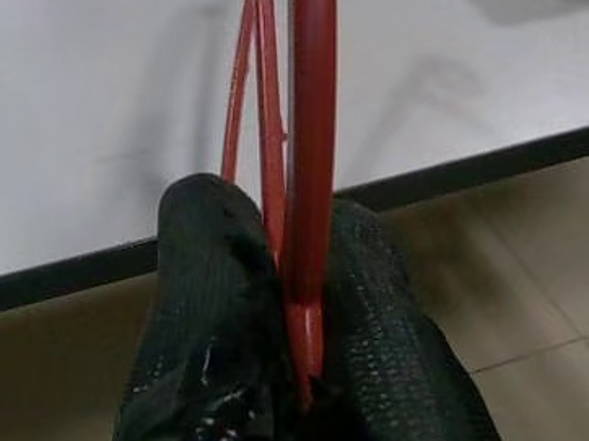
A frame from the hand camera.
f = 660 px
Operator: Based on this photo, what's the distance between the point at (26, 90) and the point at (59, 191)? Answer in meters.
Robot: 0.063 m
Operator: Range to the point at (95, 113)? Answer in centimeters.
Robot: 24.4 cm
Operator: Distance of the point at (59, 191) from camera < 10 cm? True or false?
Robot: False
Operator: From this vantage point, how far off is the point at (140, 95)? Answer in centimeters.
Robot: 25.3 cm
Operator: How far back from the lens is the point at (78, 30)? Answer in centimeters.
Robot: 28.5 cm
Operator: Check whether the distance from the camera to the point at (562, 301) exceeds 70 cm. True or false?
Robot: True
